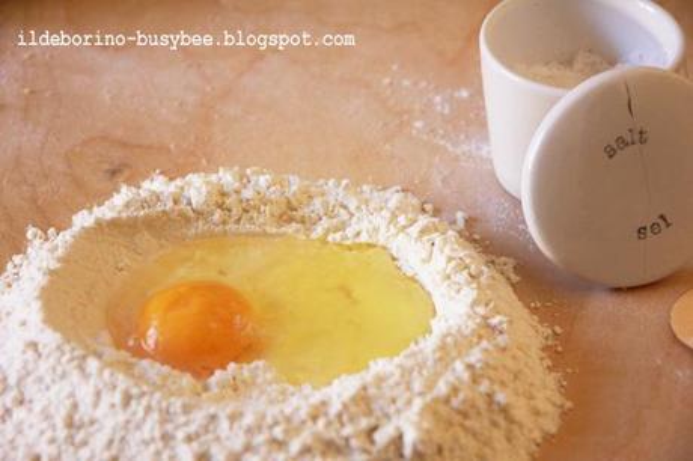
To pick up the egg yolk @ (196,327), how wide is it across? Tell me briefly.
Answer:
From the image, the width of the egg yolk @ (196,327) is estimated at 3.6 cm.
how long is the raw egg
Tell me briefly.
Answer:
The actual length of the raw egg is close to 10.0 cm.
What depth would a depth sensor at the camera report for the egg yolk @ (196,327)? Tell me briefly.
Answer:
Relative to the camera, the egg yolk @ (196,327) sits at a depth of 46.3 cm.
